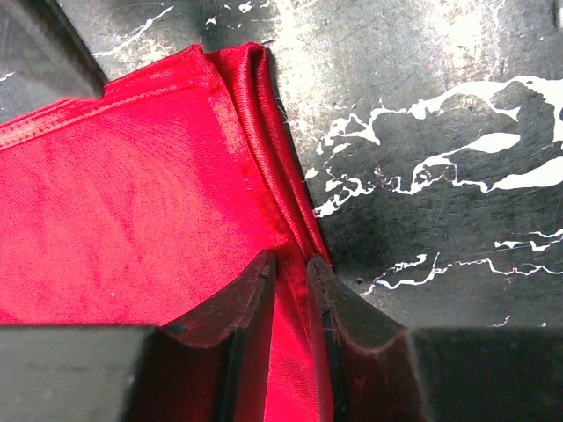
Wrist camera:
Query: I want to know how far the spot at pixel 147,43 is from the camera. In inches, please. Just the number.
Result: 5.7
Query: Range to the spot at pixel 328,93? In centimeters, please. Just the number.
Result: 13.3
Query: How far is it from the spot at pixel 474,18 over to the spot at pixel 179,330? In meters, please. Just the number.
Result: 0.123
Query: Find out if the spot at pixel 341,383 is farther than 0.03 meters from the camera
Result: Yes.
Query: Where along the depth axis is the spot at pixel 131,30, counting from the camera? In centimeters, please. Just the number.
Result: 14.4
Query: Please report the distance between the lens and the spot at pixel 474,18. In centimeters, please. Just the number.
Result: 11.6
